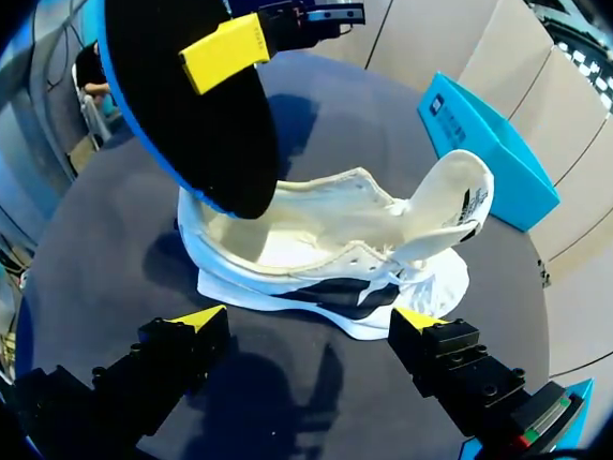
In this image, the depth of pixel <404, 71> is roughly 1.27 m.
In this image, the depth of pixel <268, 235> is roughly 0.19 m.
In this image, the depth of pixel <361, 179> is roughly 0.15 m.
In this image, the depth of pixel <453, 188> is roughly 0.11 m.
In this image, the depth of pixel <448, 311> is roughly 0.18 m.
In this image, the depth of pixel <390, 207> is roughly 0.15 m.
